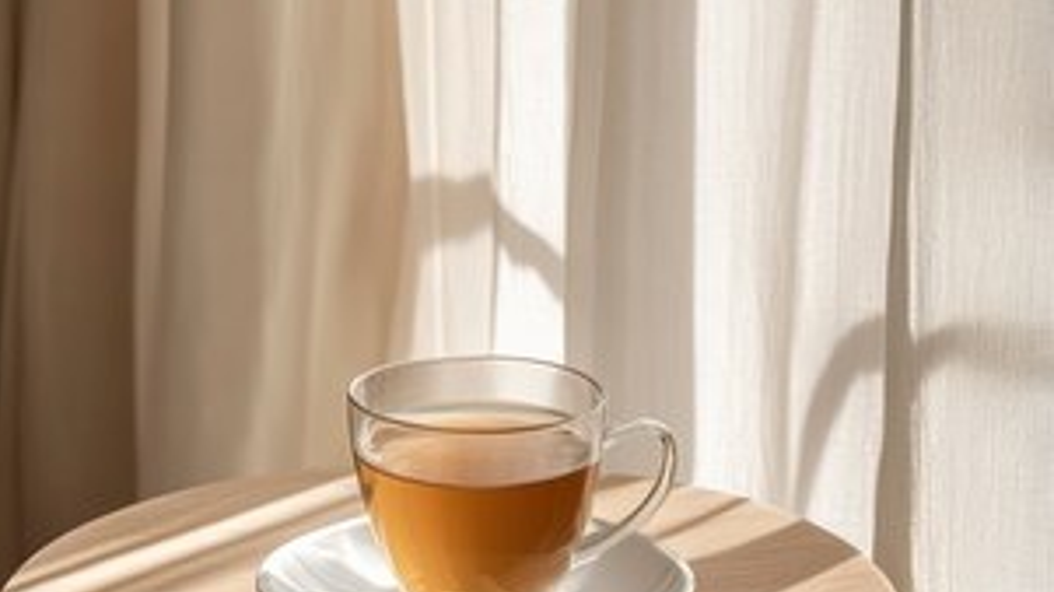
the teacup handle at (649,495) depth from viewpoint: 1.34 metres
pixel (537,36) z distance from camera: 1.72 metres
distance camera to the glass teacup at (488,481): 1.25 metres
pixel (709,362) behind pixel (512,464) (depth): 0.39 metres
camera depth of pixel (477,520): 1.25 metres
